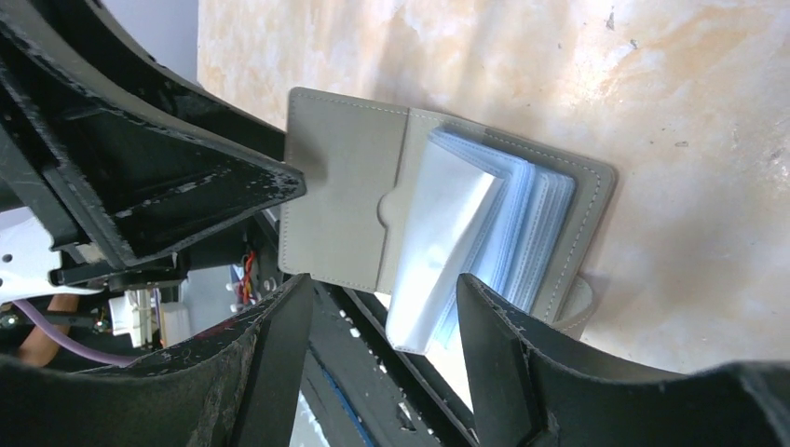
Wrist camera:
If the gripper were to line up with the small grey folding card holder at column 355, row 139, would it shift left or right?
Left

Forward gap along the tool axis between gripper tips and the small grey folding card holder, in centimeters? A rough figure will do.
8 centimetres

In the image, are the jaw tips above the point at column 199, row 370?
Yes

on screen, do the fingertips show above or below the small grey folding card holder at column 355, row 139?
Below

